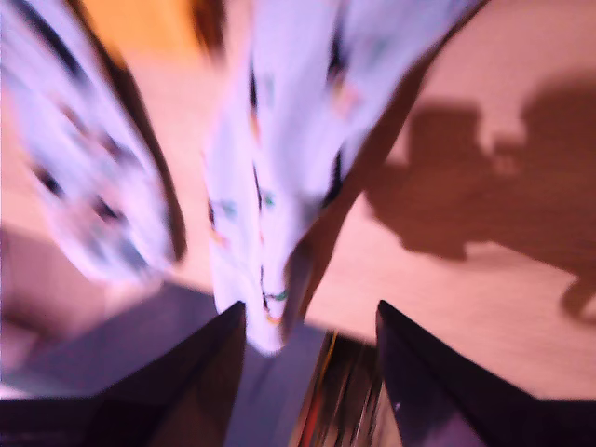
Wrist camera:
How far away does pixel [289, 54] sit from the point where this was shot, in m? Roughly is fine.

0.15 metres

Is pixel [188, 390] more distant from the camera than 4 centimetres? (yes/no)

yes

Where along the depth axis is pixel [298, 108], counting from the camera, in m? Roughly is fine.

0.15 metres

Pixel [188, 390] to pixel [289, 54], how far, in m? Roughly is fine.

0.11 metres

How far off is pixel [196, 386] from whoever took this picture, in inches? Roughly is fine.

3 inches

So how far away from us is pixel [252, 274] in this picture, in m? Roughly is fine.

0.20 metres

